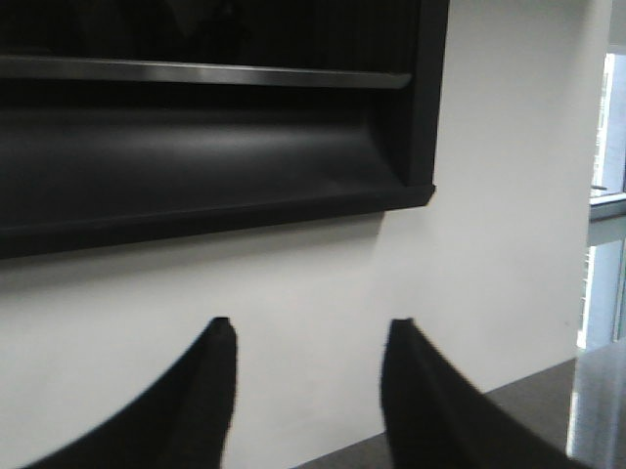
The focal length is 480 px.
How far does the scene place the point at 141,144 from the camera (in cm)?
38.3

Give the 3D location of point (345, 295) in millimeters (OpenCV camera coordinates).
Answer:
(37, 93, 555)

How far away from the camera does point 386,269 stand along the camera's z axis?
0.577 meters

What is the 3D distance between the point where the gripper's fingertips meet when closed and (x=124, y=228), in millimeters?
278

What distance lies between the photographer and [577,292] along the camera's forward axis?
0.770 meters

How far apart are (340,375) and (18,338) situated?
338 mm

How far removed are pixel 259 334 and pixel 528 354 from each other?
0.456 meters

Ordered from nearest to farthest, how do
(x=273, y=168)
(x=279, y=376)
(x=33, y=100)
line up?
(x=33, y=100) → (x=273, y=168) → (x=279, y=376)

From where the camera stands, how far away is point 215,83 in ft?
1.376

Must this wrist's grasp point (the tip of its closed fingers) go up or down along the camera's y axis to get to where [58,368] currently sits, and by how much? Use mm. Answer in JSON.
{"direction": "down", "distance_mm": 99}

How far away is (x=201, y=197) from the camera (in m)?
0.393

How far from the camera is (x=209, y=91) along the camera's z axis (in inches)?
16.45

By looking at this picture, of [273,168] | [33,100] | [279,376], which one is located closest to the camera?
[33,100]

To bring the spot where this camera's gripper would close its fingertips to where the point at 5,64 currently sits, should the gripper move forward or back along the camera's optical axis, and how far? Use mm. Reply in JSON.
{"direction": "forward", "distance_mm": 188}

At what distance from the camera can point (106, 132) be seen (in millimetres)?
372

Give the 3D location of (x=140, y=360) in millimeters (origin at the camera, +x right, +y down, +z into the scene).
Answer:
(-161, 135, 452)

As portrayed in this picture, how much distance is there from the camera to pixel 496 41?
1.936 feet

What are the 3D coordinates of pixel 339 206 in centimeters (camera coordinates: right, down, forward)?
(2.5, -0.8, 45.3)

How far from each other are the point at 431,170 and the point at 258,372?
28.1cm

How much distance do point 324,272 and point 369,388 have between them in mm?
175

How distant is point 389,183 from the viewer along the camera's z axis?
19.04 inches

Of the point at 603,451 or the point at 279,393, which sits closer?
the point at 279,393

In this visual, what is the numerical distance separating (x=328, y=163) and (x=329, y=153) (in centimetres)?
1.1

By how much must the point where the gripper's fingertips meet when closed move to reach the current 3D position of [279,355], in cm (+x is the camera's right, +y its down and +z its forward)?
(-3.7, 12.0, 41.0)

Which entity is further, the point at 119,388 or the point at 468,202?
the point at 468,202

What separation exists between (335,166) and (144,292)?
0.700 feet

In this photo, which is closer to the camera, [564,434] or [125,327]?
[125,327]
